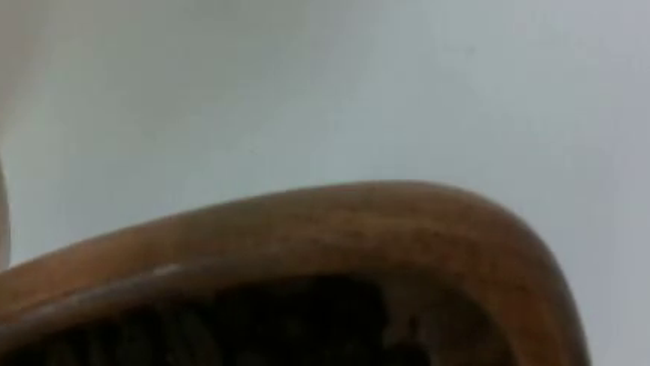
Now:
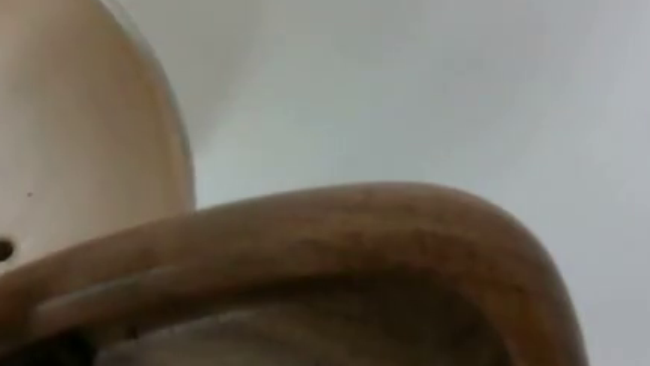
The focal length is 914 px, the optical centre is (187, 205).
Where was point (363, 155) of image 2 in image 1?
[165, 132]
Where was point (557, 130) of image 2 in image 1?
[347, 86]
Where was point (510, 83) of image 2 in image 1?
[299, 45]
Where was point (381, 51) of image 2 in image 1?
[170, 24]
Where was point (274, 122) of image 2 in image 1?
[70, 108]
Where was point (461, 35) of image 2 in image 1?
[246, 0]
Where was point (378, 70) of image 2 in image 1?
[169, 43]
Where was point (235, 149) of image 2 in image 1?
[32, 141]
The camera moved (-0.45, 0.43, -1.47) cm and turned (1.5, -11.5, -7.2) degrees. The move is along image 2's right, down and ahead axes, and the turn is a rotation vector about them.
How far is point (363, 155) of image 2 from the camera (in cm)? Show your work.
Match in image 1: (165, 132)
Lens distortion: small
Corrected for the turn = (165, 132) rotated by (-1.5, 11.5, 7.2) degrees = (358, 165)
Disparity in y = 165 − 155 = 10 px
Pixels from centre = 165 − 205 = -40 px
Depth = (focal length × move down − pixels from centre × move ahead) / disparity = (914 × 0.43 − (-40) × (-1.47)) / 10 = (393.02 − 58.8) / 10 = 334.22 / 10 = 33.4 cm
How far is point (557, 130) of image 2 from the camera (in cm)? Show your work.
Match in image 1: (347, 86)
Lens distortion: small
Corrected for the turn = (347, 86) rotated by (-1.5, 11.5, 7.2) degrees = (558, 138)
Disparity in y = 138 − 130 = 8 px, too small to triangulate
Depth ≈ 33.9 cm
